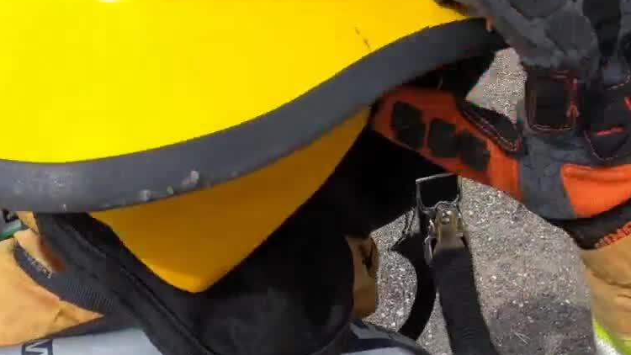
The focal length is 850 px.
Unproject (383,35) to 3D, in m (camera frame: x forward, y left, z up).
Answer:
(1.08, -0.08, 0.18)

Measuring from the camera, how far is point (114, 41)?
1.01 m

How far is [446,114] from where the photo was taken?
121cm

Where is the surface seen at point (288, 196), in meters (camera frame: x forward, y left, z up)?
(1.08, 0.03, -0.02)

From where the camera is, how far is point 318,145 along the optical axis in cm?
110

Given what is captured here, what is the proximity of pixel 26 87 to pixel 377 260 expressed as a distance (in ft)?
2.58

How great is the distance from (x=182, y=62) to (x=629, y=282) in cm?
64

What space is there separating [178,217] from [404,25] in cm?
38

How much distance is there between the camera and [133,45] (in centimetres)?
101

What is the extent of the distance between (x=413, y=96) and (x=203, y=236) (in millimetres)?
365

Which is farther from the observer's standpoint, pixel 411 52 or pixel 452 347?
pixel 452 347

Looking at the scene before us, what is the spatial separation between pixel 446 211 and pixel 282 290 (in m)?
0.35

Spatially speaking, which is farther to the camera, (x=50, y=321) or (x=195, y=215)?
(x=50, y=321)

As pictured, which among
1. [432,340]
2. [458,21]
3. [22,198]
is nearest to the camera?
[22,198]

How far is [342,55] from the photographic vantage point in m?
1.04

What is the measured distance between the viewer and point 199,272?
1066mm

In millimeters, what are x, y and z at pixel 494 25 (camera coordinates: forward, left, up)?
(1015, -208, 178)

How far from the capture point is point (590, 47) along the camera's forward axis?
3.21 ft

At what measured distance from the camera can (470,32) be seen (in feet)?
3.70

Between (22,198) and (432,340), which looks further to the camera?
(432,340)

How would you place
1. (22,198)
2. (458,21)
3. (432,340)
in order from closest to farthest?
1. (22,198)
2. (458,21)
3. (432,340)

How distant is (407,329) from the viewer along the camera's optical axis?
5.37ft

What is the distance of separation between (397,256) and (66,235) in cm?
281
